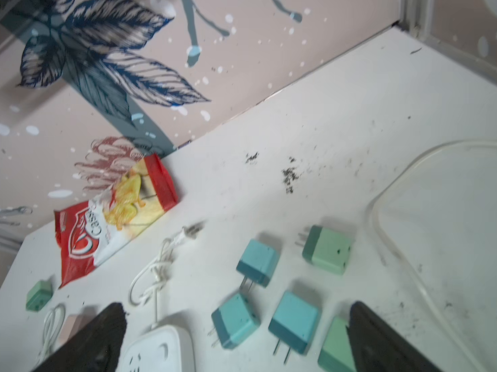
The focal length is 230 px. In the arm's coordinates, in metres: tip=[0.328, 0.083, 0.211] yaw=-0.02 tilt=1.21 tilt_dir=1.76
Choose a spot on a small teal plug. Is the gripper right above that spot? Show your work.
Small teal plug: at (258, 261)
Going straight down, the gripper lands at: (322, 350)
Gap right in the picture ~ -0.057 m
Gap up in the picture ~ 0.090 m
Picture right, in the arm's axes = (cos(yaw), sin(yaw)) = (cos(-0.02), sin(-0.02)) = (1.000, -0.020)
Picture up, in the arm's axes = (-sin(yaw), cos(yaw)) = (0.020, 1.000)
Move = gap right * picture right + gap up * picture up = -0.057 * (1.000, -0.020) + 0.090 * (0.020, 1.000) = (-0.055, 0.091) m
New position = tip + move = (0.328, 0.083) + (-0.055, 0.091) = (0.273, 0.174) m
Distance to move = sqrt((-0.055)**2 + 0.091**2) = 0.106 m
Lined up (within 0.02 m)? 0.106 >= 0.02, so no
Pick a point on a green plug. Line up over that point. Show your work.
Green plug: at (328, 245)
Going straight down, the gripper lands at: (322, 350)
Gap right in the picture ~ 0.029 m
Gap up in the picture ~ 0.093 m
Picture right, in the arm's axes = (cos(yaw), sin(yaw)) = (cos(-0.02), sin(-0.02)) = (1.000, -0.020)
Picture up, in the arm's axes = (-sin(yaw), cos(yaw)) = (0.020, 1.000)
Move = gap right * picture right + gap up * picture up = 0.029 * (1.000, -0.020) + 0.093 * (0.020, 1.000) = (0.031, 0.092) m
New position = tip + move = (0.328, 0.083) + (0.031, 0.092) = (0.359, 0.175) m
Distance to move = sqrt(0.031**2 + 0.092**2) = 0.097 m
Lined up already (within 0.02 m)? 0.097 >= 0.02, so no
